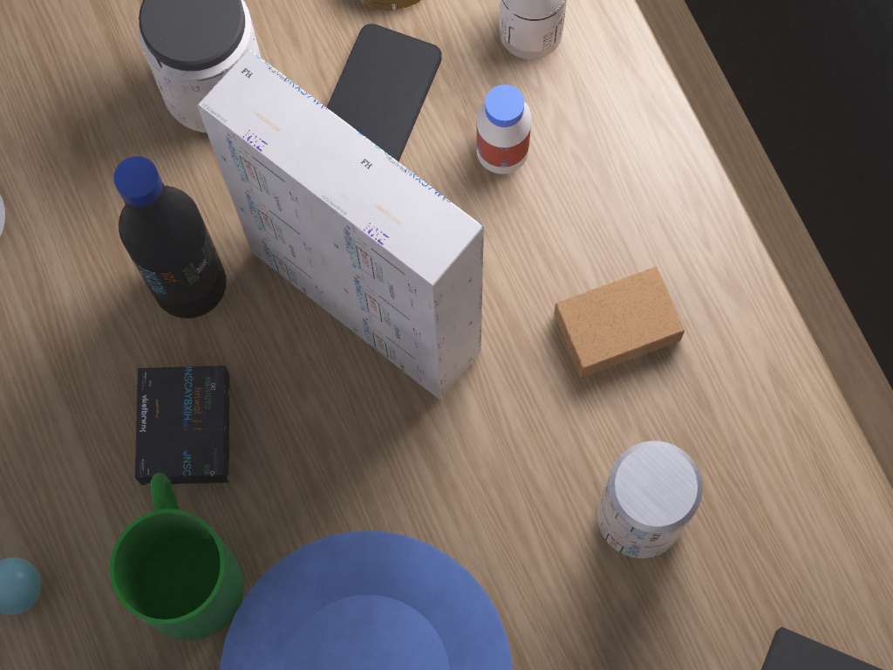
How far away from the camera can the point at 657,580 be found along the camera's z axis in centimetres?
131.8

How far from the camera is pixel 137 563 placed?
1.293 meters

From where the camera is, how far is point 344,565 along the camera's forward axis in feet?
4.306

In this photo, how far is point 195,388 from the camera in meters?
1.335

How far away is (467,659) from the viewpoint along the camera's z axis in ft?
4.246

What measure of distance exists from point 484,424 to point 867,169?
650mm

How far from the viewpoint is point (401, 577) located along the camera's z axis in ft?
4.302

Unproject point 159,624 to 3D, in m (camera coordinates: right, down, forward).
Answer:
(-0.201, 0.202, 1.212)

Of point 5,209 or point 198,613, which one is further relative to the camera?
point 5,209

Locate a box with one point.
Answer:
(618, 322)

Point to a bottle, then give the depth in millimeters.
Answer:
(503, 130), 1339 millimeters

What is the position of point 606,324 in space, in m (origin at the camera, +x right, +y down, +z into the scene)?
(0.124, -0.008, 1.344)

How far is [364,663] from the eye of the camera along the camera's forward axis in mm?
1300

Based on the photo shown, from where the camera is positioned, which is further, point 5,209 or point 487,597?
point 5,209

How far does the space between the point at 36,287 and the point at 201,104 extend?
34.2 cm

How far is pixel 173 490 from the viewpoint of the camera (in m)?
1.302

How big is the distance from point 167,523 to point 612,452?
1.136 feet

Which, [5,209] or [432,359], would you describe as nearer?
[432,359]

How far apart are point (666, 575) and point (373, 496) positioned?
0.232 metres
